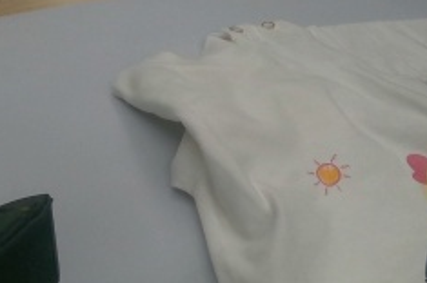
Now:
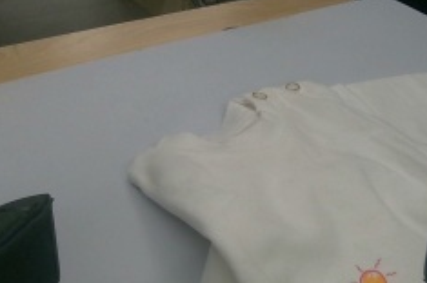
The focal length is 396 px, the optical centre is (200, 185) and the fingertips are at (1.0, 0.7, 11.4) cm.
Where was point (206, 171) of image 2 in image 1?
[180, 75]
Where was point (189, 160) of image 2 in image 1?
[166, 69]
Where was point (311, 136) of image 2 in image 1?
[282, 62]
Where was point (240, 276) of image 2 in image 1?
[206, 151]
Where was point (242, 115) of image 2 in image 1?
[219, 45]
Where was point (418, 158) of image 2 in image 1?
[379, 81]
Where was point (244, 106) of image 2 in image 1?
[221, 38]
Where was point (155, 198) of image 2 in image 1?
[135, 103]
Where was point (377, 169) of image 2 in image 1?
[340, 89]
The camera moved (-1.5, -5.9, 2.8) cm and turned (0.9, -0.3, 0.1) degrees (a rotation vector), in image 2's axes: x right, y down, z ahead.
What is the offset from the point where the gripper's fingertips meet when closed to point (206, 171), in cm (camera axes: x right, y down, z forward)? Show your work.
In image 1: (180, 75)
Lens distortion: small
With the camera's turn undone = (180, 75) rotated by (-0.9, 0.3, -0.1) degrees = (182, 82)
Parallax in y = 82 - 171 = -89 px
Pixels from centre = 82 - 185 = -103 px
Depth = (focal length * move down - pixels from centre * move ahead) / parallax = (396 * (-5.9) - (-103) * 2.8) / (-89) = (-2336.4 - (-288.4)) / (-89) = -2048 / (-89) = 23.0 cm
Right of the camera = (x - centre x) * depth / focal length = (206 - 200) * 23.0 / 396 = 0.3 cm
Down from the camera = (y - centre y) * depth / focal length = (171 - 185) * 23.0 / 396 = -0.8 cm
Offset = (right, down, depth) - fingertips = (0.3, -0.8, 23.0) - (1.0, 0.7, 11.4) = (-0.7, -1.5, 11.6) cm
If I closed now, would that point be between the fingertips? no
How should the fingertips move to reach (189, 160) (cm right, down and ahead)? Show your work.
In image 1: (166, 69)
Lens distortion: small
With the camera's turn undone = (166, 69) rotated by (-0.9, 0.3, -0.1) degrees = (168, 76)
Parallax in y = 76 - 160 = -84 px
Pixels from centre = 76 - 185 = -109 px
Depth = (focal length * move down - pixels from centre * move ahead) / parallax = (396 * (-5.9) - (-109) * 2.8) / (-84) = (-2336.4 - (-305.2)) / (-84) = -2031.2 / (-84) = 24.2 cm
Right of the camera = (x - centre x) * depth / focal length = (189 - 200) * 24.2 / 396 = -0.7 cm
Down from the camera = (y - centre y) * depth / focal length = (160 - 185) * 24.2 / 396 = -1.5 cm
Offset = (right, down, depth) - fingertips = (-0.7, -1.5, 24.2) - (1.0, 0.7, 11.4) = (-1.7, -2.2, 12.8) cm
If I closed now, would that point be between the fingertips? no
